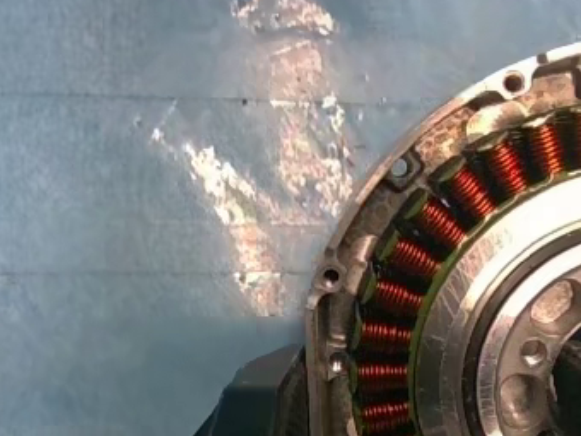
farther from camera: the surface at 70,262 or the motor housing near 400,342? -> the surface at 70,262
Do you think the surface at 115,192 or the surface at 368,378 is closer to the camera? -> the surface at 368,378
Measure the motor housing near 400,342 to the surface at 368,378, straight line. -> ~0.3 in
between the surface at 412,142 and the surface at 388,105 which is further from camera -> the surface at 388,105
